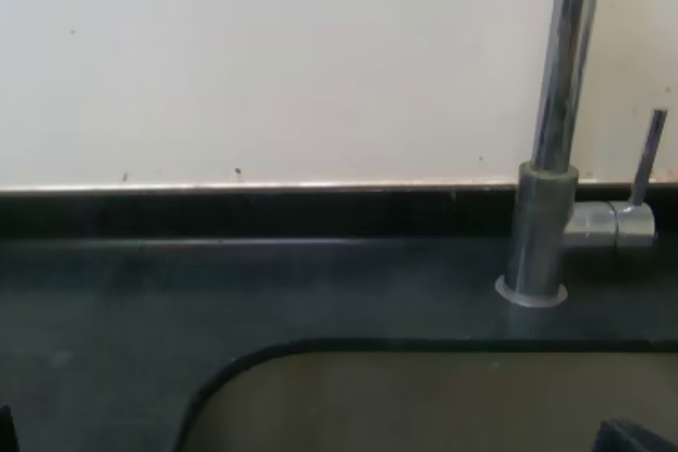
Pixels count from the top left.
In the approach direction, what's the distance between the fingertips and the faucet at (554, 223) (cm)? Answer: 25.8
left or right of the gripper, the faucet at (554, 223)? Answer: right
